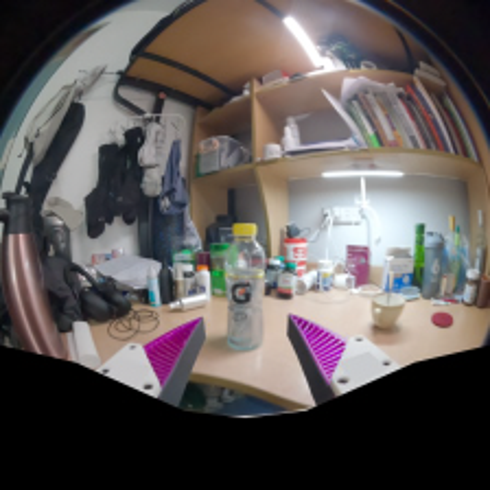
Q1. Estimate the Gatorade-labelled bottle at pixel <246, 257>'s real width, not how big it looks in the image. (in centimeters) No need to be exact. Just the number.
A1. 6

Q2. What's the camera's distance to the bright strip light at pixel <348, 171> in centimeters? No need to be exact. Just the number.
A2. 54

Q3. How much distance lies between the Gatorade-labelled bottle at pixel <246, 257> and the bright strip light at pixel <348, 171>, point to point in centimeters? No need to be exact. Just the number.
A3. 49

